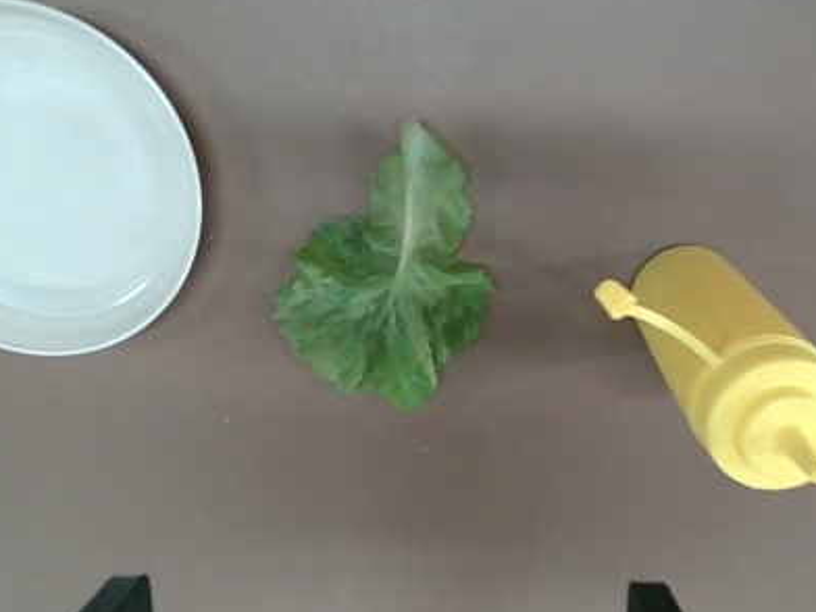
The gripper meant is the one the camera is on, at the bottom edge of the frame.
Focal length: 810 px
- finger-to-leaf gap (m): 0.313
- pre-approach TCP alignment for the plate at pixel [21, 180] (m; use signs: + is right and down): [-0.232, -0.099]
